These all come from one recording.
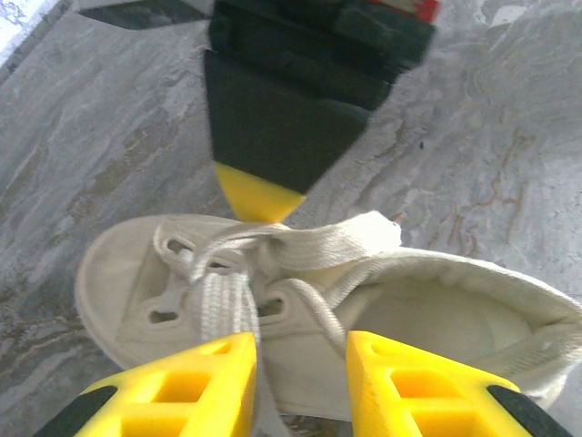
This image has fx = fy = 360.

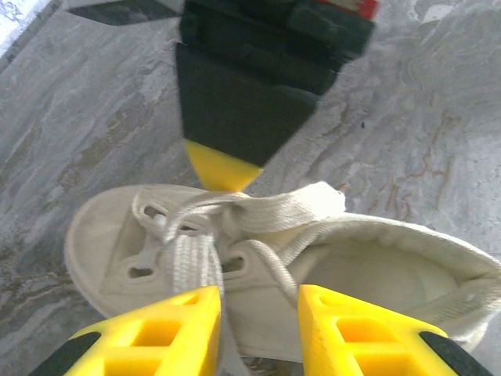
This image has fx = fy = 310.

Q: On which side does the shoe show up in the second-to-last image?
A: Left
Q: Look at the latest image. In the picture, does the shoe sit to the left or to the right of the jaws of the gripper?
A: Left
